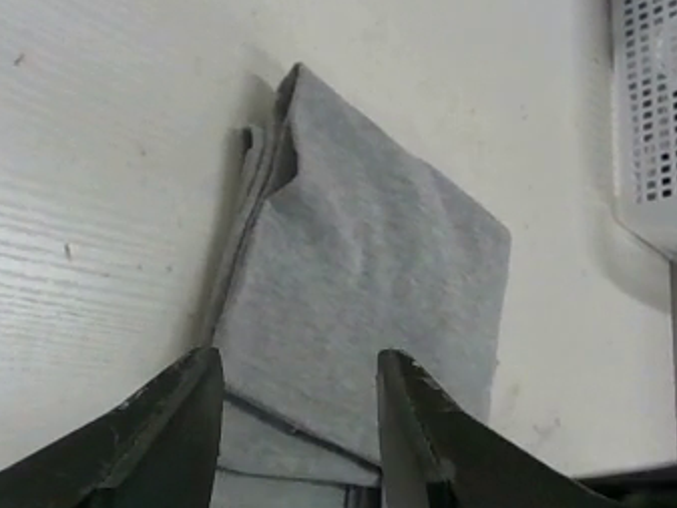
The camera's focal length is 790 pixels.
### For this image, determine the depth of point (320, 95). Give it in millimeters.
Around 342 mm.

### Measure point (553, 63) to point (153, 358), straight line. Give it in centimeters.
approx 44.6 cm

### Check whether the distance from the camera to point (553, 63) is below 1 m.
Yes

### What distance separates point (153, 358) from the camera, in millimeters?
I'd estimate 284 mm.

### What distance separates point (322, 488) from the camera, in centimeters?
Roughly 34.4 cm.

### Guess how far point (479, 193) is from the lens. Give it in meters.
That's 0.494 m.

